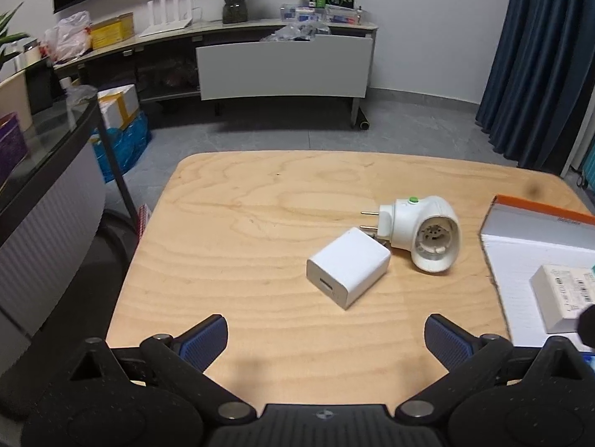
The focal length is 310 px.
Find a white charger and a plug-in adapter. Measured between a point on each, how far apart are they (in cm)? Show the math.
White charger: at (349, 267), depth ≈ 21.6 cm
Plug-in adapter: at (419, 233), depth ≈ 23.1 cm
Difference across the image ≈ 6.1 cm
Depth difference = 23.1 − 21.6 = 1.5 cm
Straight-line distance = √(difference across the image² + depth difference²) = √(6.1² + 1.5²) = 6.3 cm
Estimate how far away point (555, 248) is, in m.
0.278
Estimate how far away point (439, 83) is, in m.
1.429
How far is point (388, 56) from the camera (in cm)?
131.8
